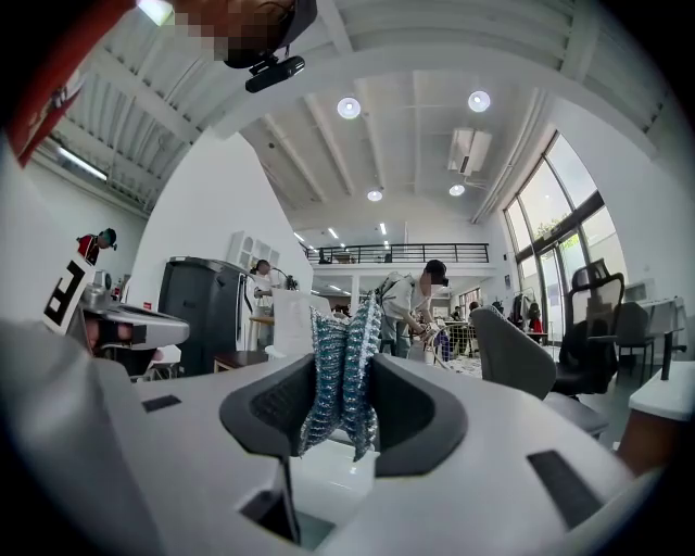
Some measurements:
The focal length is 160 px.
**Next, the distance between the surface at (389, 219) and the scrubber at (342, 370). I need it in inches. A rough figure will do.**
Approximately 248 inches

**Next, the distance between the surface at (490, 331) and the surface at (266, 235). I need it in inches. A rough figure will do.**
Approximately 136 inches

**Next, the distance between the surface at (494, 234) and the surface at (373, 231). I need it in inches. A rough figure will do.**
Approximately 168 inches

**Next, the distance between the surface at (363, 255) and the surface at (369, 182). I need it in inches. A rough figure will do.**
Approximately 114 inches

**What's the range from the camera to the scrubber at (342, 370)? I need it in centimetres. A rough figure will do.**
Approximately 9 centimetres

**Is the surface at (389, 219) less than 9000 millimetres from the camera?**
Yes

